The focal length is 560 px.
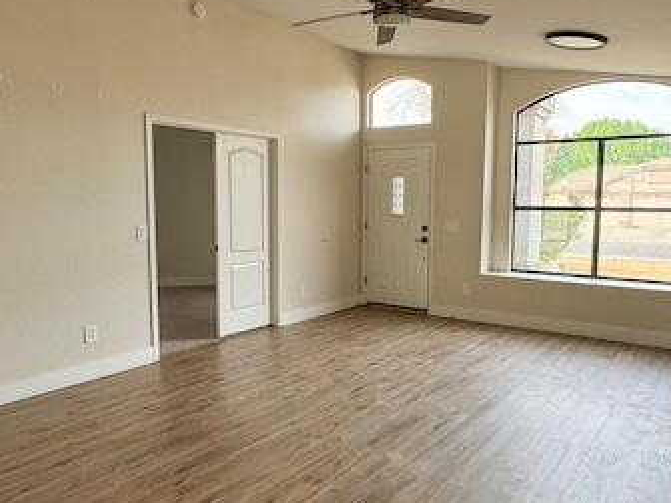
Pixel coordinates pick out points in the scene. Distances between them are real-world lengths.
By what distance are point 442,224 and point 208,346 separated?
3142 millimetres

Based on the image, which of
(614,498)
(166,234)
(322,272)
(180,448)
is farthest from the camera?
(166,234)

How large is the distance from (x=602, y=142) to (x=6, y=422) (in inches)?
237

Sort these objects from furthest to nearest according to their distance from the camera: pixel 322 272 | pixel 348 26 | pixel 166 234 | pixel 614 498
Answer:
pixel 166 234, pixel 322 272, pixel 348 26, pixel 614 498

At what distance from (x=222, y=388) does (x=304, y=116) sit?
3.34 meters

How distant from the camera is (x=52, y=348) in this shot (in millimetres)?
4157

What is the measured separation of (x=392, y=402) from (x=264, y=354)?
62.8 inches

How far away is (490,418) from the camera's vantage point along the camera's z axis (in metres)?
3.72

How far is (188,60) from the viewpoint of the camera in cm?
500

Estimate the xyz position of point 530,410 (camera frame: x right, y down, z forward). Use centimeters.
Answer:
(134, 110, 387)

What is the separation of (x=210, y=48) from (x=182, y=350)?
2.81 metres

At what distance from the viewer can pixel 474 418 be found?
146 inches

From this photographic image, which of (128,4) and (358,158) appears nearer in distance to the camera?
(128,4)

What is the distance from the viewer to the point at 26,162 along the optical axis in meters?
3.92

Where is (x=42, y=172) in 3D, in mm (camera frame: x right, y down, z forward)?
(-2078, -558, 4011)

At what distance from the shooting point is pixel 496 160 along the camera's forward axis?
6723 mm

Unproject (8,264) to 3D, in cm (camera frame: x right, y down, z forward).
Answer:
(-223, 9, 386)

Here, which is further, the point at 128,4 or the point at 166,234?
the point at 166,234

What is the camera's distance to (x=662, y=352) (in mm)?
5425

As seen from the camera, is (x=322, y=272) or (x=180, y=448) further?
(x=322, y=272)

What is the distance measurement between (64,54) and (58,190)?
3.23 ft

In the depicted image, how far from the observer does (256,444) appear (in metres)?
3.30

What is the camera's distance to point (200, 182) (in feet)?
30.2
